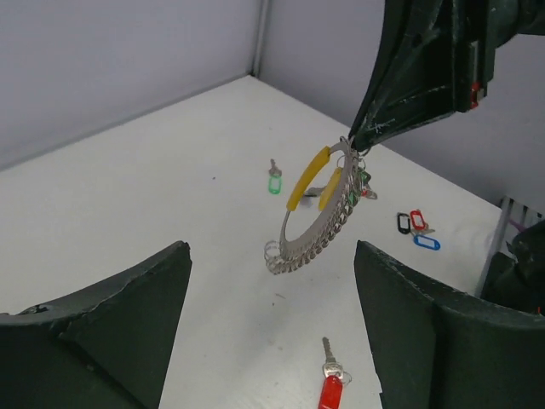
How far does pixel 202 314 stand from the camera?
0.427m

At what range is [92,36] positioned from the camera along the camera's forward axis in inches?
22.07

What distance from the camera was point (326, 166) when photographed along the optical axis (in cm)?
69.2

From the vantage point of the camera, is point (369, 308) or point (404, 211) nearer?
point (369, 308)

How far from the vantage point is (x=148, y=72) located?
2.261ft

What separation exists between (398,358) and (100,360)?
79mm

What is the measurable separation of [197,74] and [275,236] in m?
0.491

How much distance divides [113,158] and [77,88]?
13.9 centimetres

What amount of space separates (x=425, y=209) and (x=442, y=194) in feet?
0.254

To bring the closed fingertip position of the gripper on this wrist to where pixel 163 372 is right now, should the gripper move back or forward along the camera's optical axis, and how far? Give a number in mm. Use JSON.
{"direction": "back", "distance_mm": 35}

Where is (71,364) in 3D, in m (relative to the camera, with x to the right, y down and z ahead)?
(-0.039, 0.030, 0.063)

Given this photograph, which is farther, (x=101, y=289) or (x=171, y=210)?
(x=171, y=210)

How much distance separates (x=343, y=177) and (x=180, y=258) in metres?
0.159

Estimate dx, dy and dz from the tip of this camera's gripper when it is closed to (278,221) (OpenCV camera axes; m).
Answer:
(0.010, 0.004, 0.414)

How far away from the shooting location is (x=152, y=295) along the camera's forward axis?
104 mm

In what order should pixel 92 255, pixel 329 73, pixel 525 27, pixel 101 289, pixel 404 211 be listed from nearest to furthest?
pixel 101 289 < pixel 525 27 < pixel 92 255 < pixel 404 211 < pixel 329 73

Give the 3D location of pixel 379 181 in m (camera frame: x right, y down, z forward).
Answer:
(0.220, -0.053, 0.689)

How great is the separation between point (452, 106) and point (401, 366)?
0.220 m

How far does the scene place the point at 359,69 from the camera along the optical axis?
790 mm

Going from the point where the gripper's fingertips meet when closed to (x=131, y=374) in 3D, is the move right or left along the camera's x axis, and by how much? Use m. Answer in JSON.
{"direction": "left", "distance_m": 0.038}

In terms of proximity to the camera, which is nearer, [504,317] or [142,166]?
[504,317]

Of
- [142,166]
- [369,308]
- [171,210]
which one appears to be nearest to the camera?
[369,308]

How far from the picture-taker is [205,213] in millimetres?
547

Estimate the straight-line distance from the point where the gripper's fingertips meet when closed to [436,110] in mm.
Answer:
188

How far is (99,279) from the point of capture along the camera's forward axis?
43.6 cm

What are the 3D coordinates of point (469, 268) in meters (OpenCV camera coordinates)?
(0.335, 0.104, 0.563)

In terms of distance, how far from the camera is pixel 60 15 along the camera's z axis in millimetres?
507
